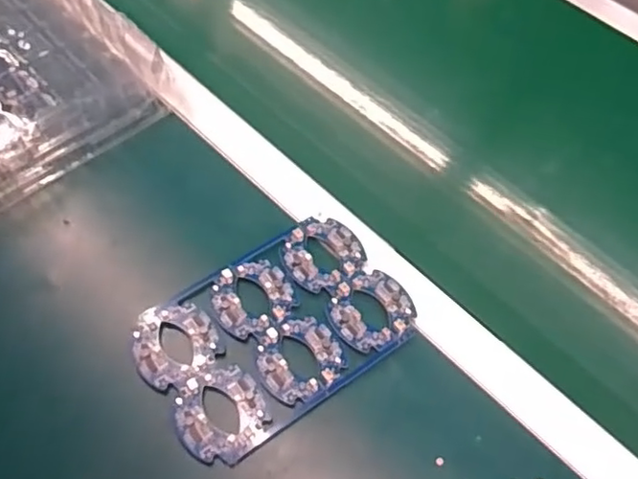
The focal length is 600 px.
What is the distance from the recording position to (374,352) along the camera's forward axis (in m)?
0.46

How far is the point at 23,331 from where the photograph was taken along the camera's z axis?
515mm

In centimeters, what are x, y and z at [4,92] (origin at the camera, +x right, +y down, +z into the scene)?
(-30.4, -14.0, 60.4)

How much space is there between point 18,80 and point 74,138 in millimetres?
101

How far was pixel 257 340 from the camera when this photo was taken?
0.46 m

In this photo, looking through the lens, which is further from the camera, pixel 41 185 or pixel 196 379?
pixel 41 185

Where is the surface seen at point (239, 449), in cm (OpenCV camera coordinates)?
(-5.6, 15.0, 42.1)

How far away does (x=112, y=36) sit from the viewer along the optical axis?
60.9 centimetres

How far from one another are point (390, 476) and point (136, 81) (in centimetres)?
41.4

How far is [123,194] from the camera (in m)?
0.56

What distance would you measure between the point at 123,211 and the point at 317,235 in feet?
0.60

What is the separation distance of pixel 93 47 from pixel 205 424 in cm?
39.9

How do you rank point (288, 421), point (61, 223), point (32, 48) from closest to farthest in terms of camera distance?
point (288, 421) → point (61, 223) → point (32, 48)

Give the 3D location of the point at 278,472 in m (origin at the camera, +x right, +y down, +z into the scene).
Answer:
(-0.028, 0.166, 0.420)

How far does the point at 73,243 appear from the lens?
536 millimetres

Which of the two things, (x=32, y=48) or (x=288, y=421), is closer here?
(x=288, y=421)

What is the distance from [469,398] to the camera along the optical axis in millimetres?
448

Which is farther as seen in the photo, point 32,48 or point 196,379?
point 32,48

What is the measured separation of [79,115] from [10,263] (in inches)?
5.68

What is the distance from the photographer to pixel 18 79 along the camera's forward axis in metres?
0.60

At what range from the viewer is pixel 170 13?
2.525 ft

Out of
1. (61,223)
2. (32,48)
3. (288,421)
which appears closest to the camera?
(288,421)

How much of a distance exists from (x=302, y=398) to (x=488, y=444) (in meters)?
0.14
